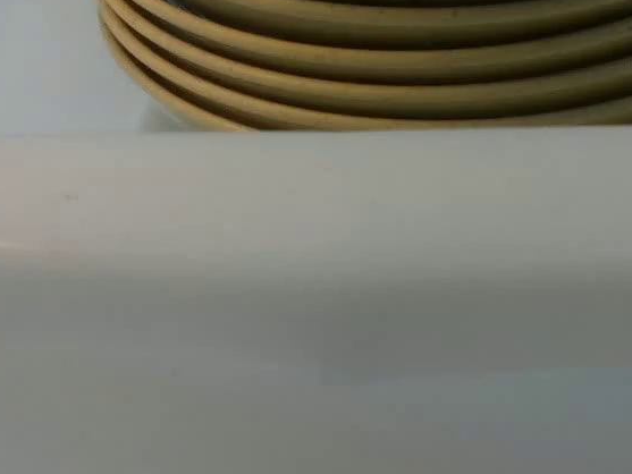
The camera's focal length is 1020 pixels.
Depth to point (253, 6), please.
211mm.

Checking: how far is point (530, 96) from my camera right now?
210mm.

How far from the camera would you say point (362, 3) is?
208mm.

Estimate how far point (351, 25) lies from point (340, 70) in the physical scene.
10mm.

Say the depth of point (616, 109).
219mm.

Distance of point (340, 70) from the lens?
214mm.

If I'm looking through this camera, how far away is point (609, 17)?
207mm.

